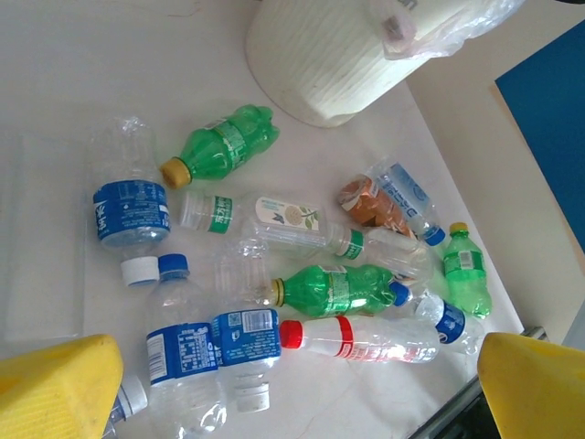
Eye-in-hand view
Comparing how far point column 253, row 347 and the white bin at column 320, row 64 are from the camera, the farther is the white bin at column 320, row 64.
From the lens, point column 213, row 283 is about 0.369 m away.
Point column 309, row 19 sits 0.427 m from the camera.
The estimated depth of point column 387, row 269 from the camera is 0.453 m.
